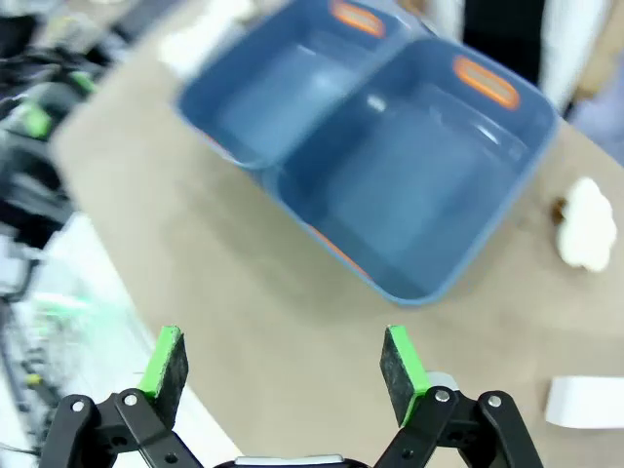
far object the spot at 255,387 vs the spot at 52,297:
the spot at 52,297
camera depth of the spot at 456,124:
406 mm
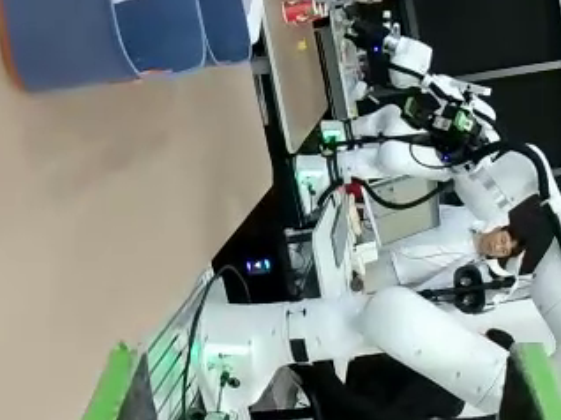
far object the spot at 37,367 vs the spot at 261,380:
the spot at 261,380
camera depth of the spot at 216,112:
909 mm
